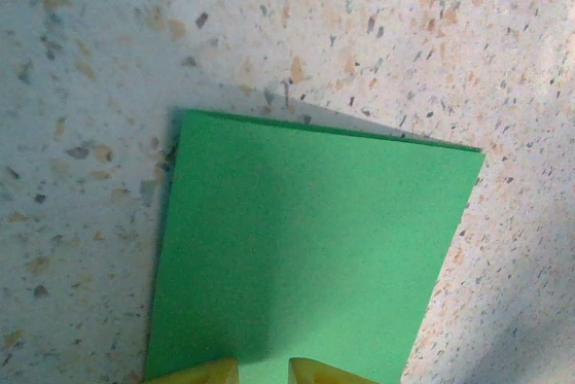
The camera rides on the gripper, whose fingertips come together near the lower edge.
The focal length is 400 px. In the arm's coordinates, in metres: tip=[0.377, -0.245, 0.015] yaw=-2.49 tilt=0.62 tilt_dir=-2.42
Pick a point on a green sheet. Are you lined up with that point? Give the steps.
Green sheet: at (310, 234)
Spot straight below the gripper: (253, 371)
Offset right in the picture: about 0.013 m
Offset up in the picture: about 0.032 m
Picture right, in the arm's axes = (cos(yaw), sin(yaw)) = (cos(-2.49), sin(-2.49)) = (-0.795, -0.606)
Picture up, in the arm's axes = (-sin(yaw), cos(yaw)) = (0.606, -0.795)
Move = offset right * picture right + offset up * picture up = 0.013 * (-0.795, -0.606) + 0.032 * (0.606, -0.795) = (0.009, -0.033) m
Target = tip + move = (0.377, -0.245) + (0.009, -0.033) = (0.386, -0.278) m
Distance to move = sqrt(0.009^2 + (-0.033)^2) = 0.034 m
Lined up (within 0.02 m)? 0.034 >= 0.02, so no
